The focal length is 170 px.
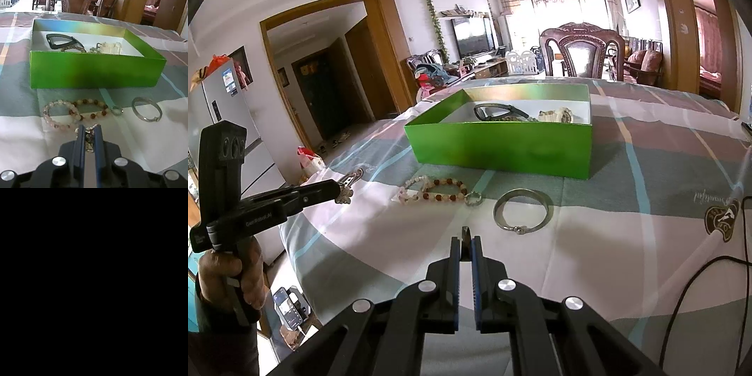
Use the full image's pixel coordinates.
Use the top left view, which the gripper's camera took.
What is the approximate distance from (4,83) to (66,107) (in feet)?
0.41

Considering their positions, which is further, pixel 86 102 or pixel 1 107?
pixel 86 102

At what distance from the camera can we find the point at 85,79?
0.977 ft

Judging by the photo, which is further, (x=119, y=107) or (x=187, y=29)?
(x=187, y=29)

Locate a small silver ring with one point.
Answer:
[121, 111]

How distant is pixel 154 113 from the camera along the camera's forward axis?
29.9 cm

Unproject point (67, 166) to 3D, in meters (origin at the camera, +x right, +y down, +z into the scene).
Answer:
(-0.013, 0.038, 0.079)

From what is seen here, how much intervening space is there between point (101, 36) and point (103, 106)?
0.26 metres

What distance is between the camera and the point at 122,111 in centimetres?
28.2

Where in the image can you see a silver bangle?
(145, 118)

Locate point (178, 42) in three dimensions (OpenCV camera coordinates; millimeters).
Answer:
(455, -272, 773)

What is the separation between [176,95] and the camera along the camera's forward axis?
0.37 meters

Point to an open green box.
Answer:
[96, 70]

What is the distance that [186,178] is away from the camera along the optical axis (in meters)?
0.20

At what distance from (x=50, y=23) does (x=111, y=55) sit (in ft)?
0.73

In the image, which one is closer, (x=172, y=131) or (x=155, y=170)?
(x=155, y=170)

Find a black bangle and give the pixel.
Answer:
(61, 41)

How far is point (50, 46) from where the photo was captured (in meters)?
0.40

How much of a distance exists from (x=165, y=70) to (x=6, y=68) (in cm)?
43.0

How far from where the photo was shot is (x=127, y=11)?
7.307 feet

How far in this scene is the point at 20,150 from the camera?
185 mm
